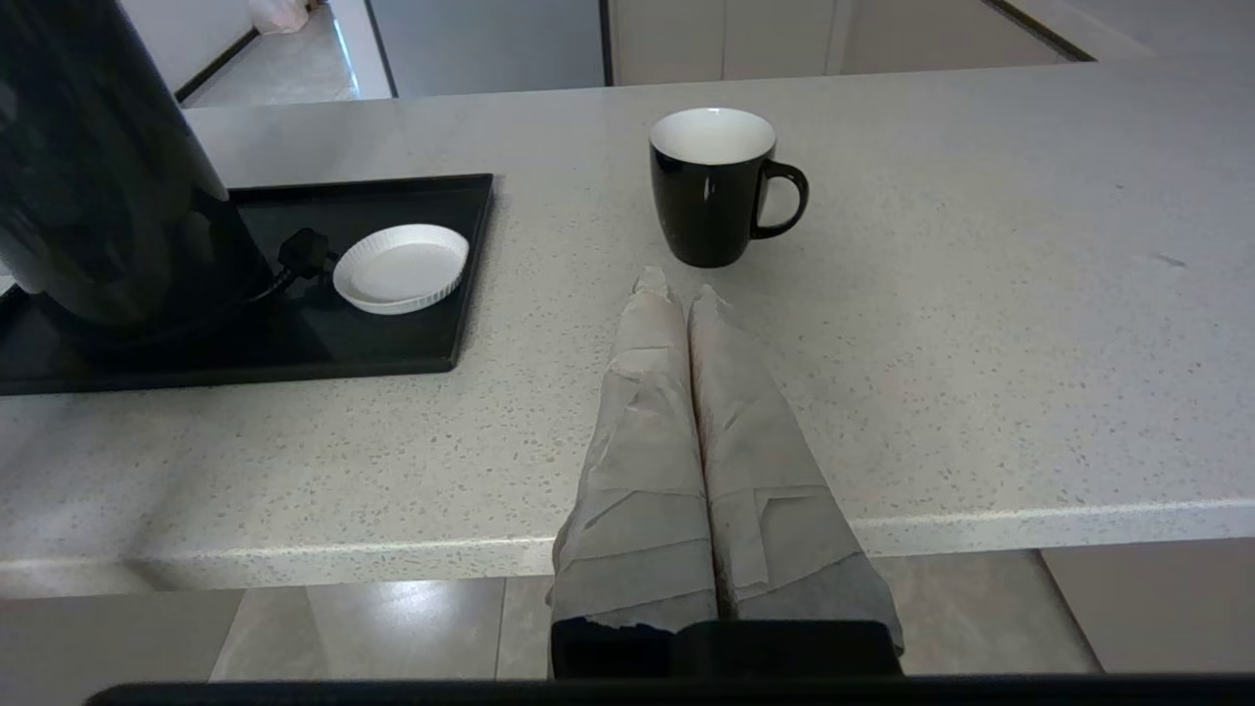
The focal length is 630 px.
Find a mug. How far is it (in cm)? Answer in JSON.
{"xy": [715, 185], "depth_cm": 42.8}
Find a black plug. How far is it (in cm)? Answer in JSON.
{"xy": [303, 251], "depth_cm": 47.3}
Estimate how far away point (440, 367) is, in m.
0.411
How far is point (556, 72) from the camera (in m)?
1.797
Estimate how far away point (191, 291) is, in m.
0.433
